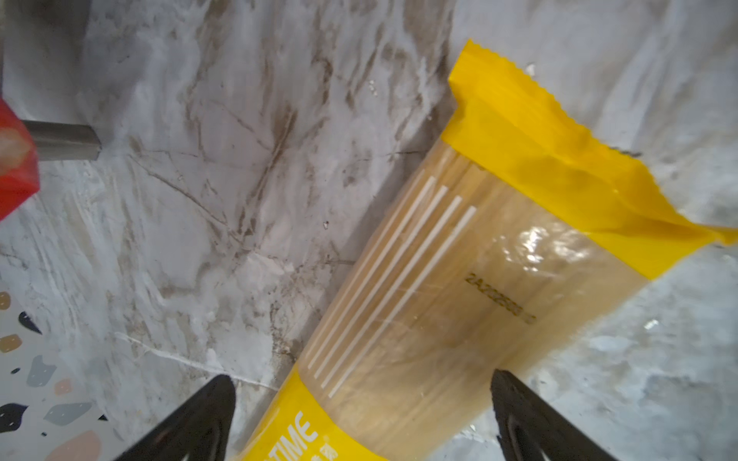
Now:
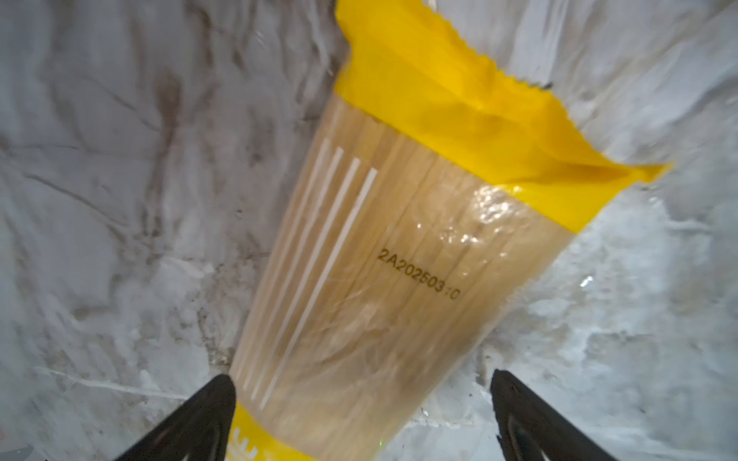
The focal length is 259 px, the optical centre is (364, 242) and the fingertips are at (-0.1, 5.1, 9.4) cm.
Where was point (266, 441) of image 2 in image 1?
[327, 428]
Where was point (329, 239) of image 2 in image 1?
[423, 259]
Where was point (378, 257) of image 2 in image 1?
[465, 279]
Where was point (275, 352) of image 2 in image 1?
[353, 348]
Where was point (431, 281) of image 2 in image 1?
[510, 305]
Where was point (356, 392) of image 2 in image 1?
[419, 394]
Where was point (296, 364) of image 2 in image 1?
[369, 361]
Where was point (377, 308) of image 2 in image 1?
[455, 322]
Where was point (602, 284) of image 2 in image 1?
[668, 329]
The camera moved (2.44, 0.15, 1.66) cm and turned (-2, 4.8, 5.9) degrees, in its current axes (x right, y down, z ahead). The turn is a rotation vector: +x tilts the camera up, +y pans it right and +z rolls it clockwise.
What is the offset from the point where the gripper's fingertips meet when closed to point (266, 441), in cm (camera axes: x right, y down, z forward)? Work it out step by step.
In image 1: (327, 428)
Lens distortion: small
With the camera's turn undone = (327, 428) rotated by (2, -4.8, -5.9) degrees = (325, 421)
Parallax in x = 325 - 266 = 59 px
Pixels from centre = 325 - 364 = -39 px
Depth = (focal length * move right - pixels from centre * move ahead) / parallax = (259 * 2.44 - (-39) * 1.66) / 59 = (631.96 - (-64.74)) / 59 = 696.7 / 59 = 11.8 cm
Right of the camera ~ -4.5 cm
Down from the camera ~ 8.5 cm
From the fingertips = (right, down, depth) - fingertips = (-4.5, 8.5, 11.8) - (-0.1, 5.1, 9.4) = (-4.4, 3.4, 2.4) cm
Between the fingers? no
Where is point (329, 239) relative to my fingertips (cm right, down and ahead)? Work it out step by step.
In image 1: (423, 259)
Lens distortion: small
With the camera's turn undone = (423, 259) rotated by (2, -4.8, -5.9) degrees = (401, 245)
Parallax in x = 401 - 329 = 72 px
Pixels from centre = 401 - 364 = 37 px
Depth = (focal length * move right - pixels from centre * move ahead) / parallax = (259 * 2.44 - 37 * 1.66) / 72 = (631.96 - 61.42) / 72 = 570.54 / 72 = 7.9 cm
Right of the camera = (x - centre x) * depth / focal length = (329 - 364) * 7.9 / 259 = -1.1 cm
Down from the camera = (y - centre y) * depth / focal length = (239 - 242) * 7.9 / 259 = -0.1 cm
From the fingertips = (right, down, depth) - fingertips = (-1.1, -0.1, 7.9) - (-0.1, 5.1, 9.4) = (-1.0, -5.2, -1.5) cm
Between the fingers? no
